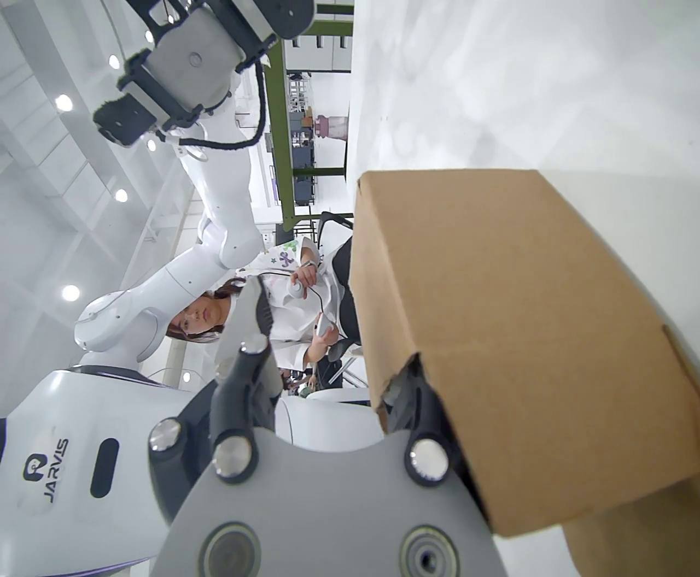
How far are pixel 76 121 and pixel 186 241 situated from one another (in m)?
2.592

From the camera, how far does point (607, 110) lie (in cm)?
8.0

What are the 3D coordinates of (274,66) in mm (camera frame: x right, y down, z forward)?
(-181, -536, 651)

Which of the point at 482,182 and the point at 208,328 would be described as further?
the point at 208,328

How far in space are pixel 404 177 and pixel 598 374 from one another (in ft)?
0.294

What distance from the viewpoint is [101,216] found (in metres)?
4.167

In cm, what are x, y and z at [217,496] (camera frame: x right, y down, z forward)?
(-2.7, 4.7, 5.1)

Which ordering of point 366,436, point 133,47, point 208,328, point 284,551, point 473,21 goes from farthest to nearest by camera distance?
1. point 133,47
2. point 208,328
3. point 366,436
4. point 473,21
5. point 284,551

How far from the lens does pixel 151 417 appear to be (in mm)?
365

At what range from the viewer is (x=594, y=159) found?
87 mm

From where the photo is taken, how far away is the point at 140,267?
4714 mm

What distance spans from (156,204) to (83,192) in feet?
4.633

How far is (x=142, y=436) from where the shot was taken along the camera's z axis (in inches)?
13.56

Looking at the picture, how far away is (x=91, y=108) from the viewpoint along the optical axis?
3735 millimetres

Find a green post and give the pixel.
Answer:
[285, 136]

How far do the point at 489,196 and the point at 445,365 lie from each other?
0.071m

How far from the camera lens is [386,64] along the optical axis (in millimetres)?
268

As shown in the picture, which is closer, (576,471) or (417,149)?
(576,471)
